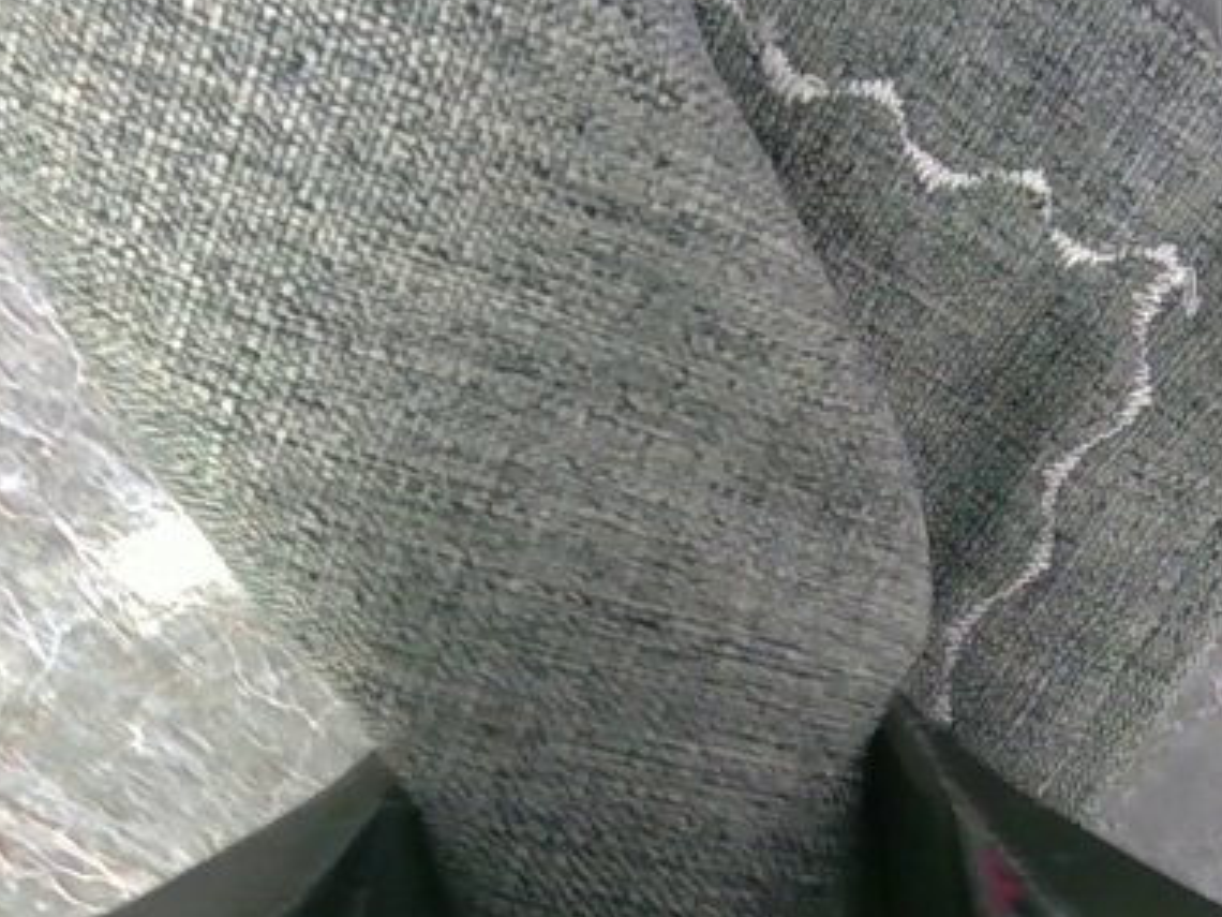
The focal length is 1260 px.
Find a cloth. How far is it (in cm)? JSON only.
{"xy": [689, 281], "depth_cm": 11.0}
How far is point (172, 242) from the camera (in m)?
0.102
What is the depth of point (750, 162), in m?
0.114
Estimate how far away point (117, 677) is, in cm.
14.9
